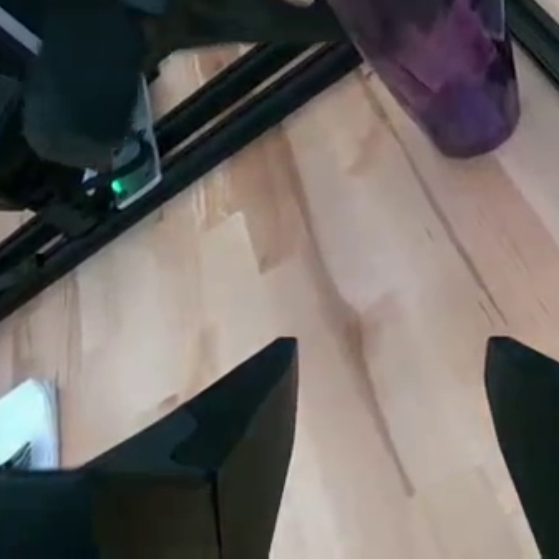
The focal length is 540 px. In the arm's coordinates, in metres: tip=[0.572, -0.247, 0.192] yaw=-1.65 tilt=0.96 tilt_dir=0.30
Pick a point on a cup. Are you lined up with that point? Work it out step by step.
Cup: pixel (445, 47)
Where the gripper would land if it went straight down: (547, 470)
Offset right in the picture: about 0.003 m
Offset up in the picture: about 0.177 m
Picture right, in the arm's axes = (cos(yaw), sin(yaw)) = (cos(-1.65), sin(-1.65)) = (-0.079, -0.997)
Picture up, in the arm's axes = (-sin(yaw), cos(yaw)) = (0.997, -0.079)
Move = offset right * picture right + offset up * picture up = 0.003 * (-0.079, -0.997) + 0.177 * (0.997, -0.079) = (0.176, -0.017) m
New position = tip + move = (0.572, -0.247) + (0.176, -0.017) = (0.748, -0.264) m
Length of the move = sqrt(0.176^2 + (-0.017)^2) = 0.177 m
Lined up (within 0.02 m)? 0.177 >= 0.02, so no
